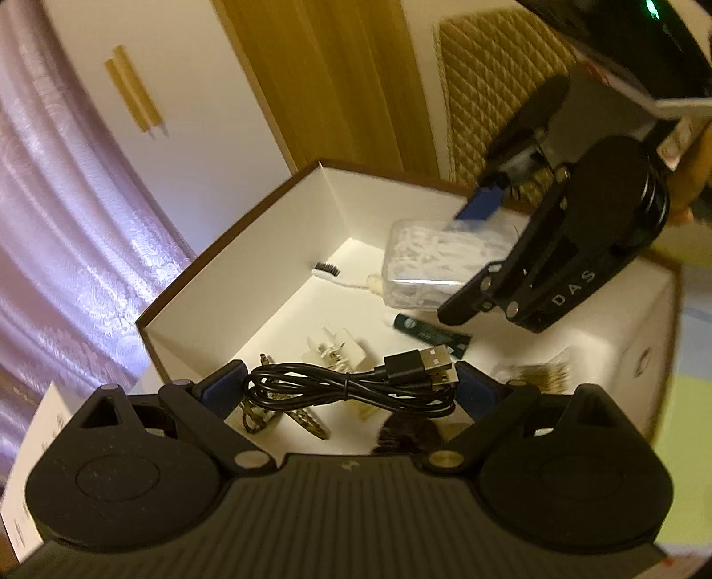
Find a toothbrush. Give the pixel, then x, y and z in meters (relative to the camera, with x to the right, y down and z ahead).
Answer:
[327, 274], at (-0.025, -0.011, 0.373)

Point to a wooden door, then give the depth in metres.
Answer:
[329,75], 0.492 metres

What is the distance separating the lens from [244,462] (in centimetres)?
5.9

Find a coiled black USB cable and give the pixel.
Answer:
(357,387)

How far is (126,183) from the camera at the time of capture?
0.94 m

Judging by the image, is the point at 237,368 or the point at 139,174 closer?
the point at 237,368

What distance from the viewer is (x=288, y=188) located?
12.53 inches

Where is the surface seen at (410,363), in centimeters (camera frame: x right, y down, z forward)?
(2.6, 3.4, 13.8)

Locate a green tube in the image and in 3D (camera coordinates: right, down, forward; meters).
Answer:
[426,331], at (0.068, 0.043, 0.288)

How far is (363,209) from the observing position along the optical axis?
1.142 feet

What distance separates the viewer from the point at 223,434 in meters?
0.07

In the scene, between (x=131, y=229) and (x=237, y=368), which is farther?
(x=131, y=229)

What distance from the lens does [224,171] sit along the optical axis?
0.62m

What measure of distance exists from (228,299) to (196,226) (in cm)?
79.9

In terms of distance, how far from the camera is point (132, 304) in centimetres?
108.6

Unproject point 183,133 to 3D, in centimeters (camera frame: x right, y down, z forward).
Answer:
(-35.3, -31.8, 58.7)

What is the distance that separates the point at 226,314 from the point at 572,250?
11.74 inches

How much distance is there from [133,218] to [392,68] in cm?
98.6

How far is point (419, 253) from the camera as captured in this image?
0.20 m

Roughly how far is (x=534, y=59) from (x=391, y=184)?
21.83 inches

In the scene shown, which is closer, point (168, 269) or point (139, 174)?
point (139, 174)
